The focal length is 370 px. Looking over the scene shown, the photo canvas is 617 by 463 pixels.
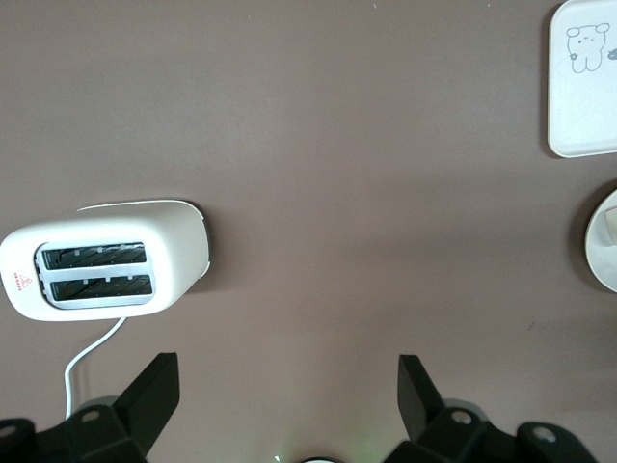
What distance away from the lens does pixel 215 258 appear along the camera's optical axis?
2.036 feet

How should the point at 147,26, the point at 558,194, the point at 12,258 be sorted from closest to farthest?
the point at 12,258 < the point at 147,26 < the point at 558,194

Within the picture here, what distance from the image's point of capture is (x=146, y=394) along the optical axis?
0.402 ft

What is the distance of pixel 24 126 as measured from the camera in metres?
0.577

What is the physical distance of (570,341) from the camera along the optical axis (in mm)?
647

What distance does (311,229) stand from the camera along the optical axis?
60.8 cm

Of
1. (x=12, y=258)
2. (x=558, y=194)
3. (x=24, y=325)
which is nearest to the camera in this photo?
(x=12, y=258)

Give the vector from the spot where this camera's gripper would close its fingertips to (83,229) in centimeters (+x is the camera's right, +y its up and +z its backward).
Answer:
(-27.0, 7.0, -29.2)

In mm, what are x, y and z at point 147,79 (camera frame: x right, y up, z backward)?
(-247, 236, -560)

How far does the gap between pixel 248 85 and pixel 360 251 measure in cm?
31.1

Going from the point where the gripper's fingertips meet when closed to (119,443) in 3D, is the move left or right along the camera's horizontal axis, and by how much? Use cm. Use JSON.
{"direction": "left", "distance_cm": 3.6}

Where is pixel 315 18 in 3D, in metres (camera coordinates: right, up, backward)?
(0.006, 0.315, -0.540)

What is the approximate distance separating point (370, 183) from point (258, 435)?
50.5cm

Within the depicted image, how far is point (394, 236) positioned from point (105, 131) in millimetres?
486

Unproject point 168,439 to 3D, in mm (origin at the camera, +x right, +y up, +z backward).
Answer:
(-270, -384, -699)

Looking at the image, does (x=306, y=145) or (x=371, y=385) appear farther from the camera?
(x=371, y=385)

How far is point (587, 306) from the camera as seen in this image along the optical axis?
2.076 ft

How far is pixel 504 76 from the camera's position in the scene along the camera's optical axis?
554mm

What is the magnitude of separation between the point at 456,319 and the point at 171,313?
49.2cm

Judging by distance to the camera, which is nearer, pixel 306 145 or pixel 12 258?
pixel 12 258

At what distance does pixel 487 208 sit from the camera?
1.962 ft

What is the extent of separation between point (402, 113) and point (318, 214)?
0.202 m

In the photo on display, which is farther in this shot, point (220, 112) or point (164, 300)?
point (220, 112)

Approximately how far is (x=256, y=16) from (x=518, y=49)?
0.387 m

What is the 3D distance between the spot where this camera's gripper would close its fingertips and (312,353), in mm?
513

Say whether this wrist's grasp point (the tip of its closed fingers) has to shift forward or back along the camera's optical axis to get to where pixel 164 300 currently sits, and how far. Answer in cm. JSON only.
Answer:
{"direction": "forward", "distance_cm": 30.8}

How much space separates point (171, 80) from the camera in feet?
1.837
